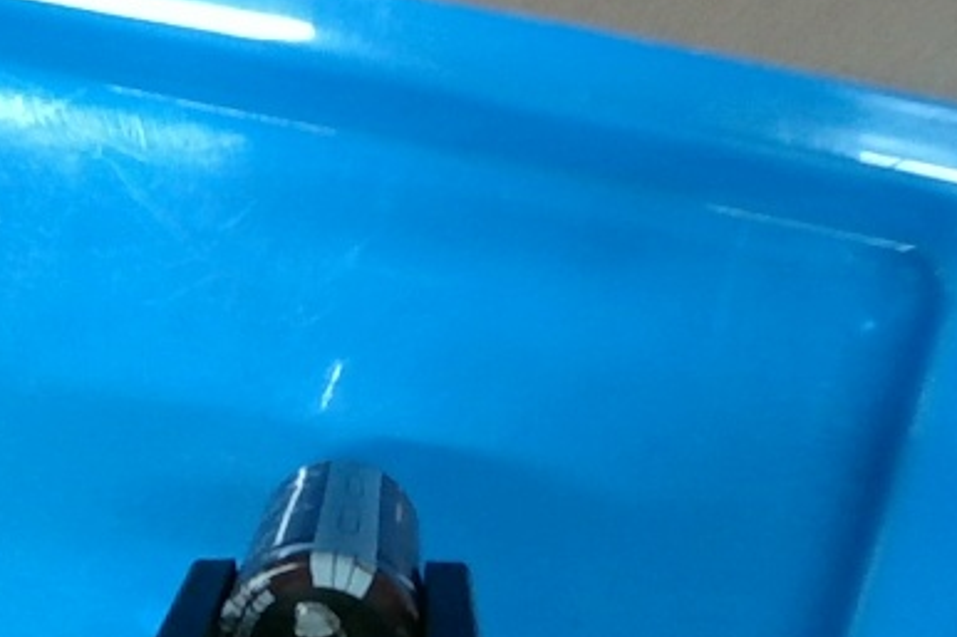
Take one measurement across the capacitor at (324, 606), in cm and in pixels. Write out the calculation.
True span ≈ 2.7 cm
Edges: (224, 606), (417, 606)
Apparent span = 417 - 224 = 193 px
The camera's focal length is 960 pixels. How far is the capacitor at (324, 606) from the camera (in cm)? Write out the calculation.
Distance from the camera = focal length · true span / apparent span = 960 · 2.7 / 193 = 13.4 cm
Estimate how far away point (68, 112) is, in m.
0.186
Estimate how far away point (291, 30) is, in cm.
15.3
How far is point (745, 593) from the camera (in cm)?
19.8
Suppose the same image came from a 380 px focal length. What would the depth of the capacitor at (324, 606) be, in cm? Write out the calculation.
Distance from the camera = focal length · true span / apparent span = 380 · 2.7 / 193 = 5.3 cm
